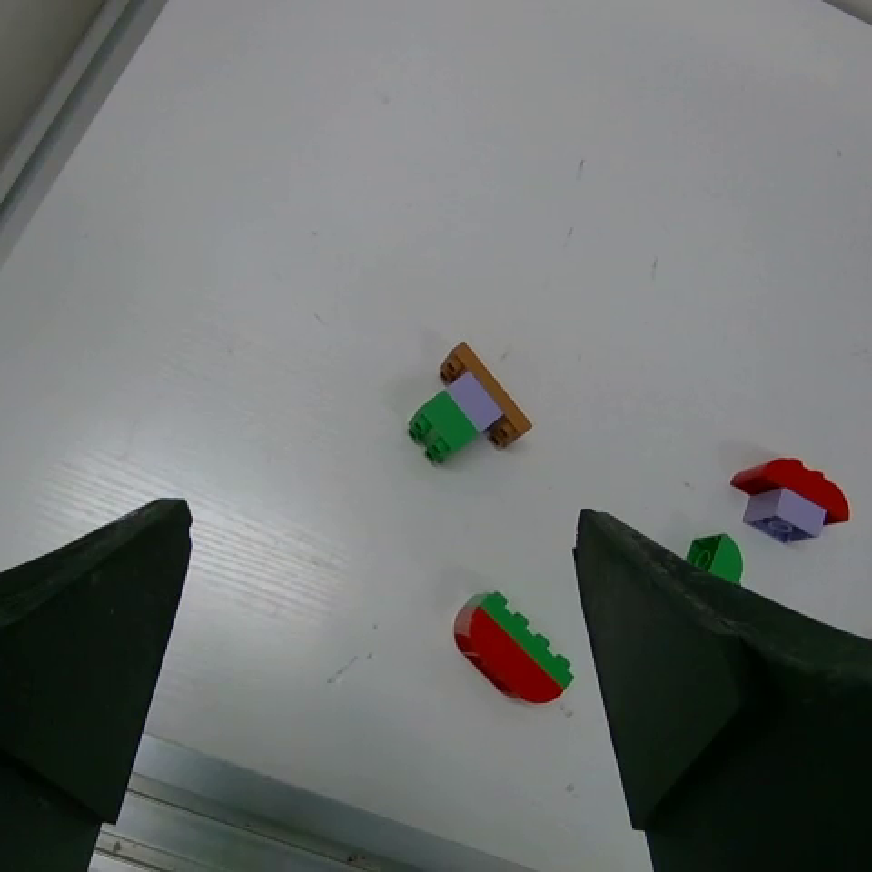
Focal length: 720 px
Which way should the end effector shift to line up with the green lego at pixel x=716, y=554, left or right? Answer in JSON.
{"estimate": "right"}

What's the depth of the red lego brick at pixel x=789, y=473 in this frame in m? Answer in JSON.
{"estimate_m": 0.433}

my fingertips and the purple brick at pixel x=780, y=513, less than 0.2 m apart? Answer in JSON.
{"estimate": false}

